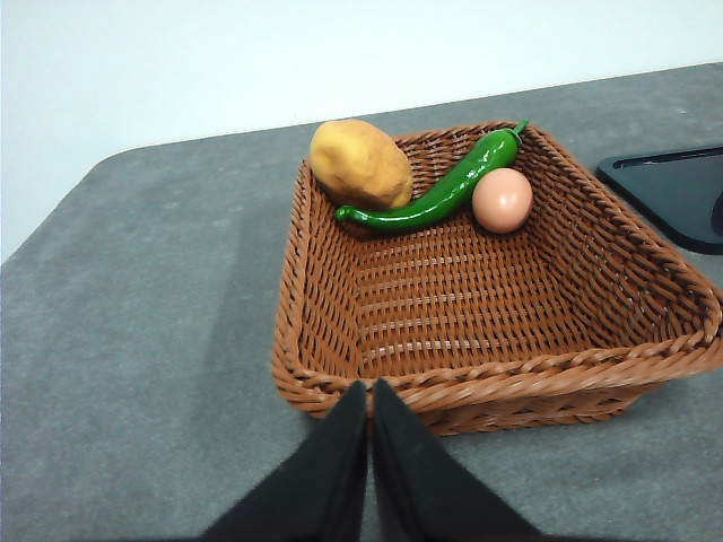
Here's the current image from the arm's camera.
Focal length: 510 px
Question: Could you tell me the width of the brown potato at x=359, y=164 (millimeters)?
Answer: My estimate is 76 millimeters.

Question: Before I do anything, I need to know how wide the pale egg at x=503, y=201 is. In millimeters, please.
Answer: Approximately 43 millimeters.

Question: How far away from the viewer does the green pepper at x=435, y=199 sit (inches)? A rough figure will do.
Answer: That's 15 inches.

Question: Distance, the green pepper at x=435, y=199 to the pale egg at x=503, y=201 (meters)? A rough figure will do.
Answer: approx 0.05 meters

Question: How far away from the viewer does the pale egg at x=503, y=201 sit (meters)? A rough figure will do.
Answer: Roughly 0.36 meters from the viewpoint.

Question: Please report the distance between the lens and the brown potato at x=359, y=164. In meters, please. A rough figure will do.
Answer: Roughly 0.36 meters.

